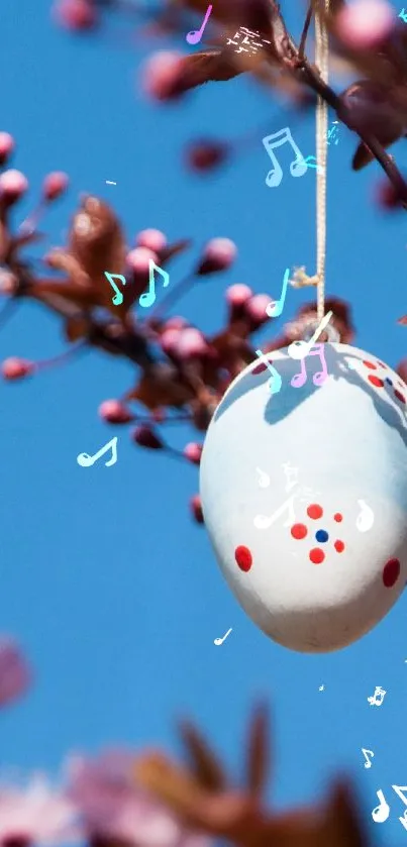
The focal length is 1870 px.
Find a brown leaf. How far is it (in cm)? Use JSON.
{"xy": [202, 758], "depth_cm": 38.5}
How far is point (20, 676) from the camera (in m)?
0.42
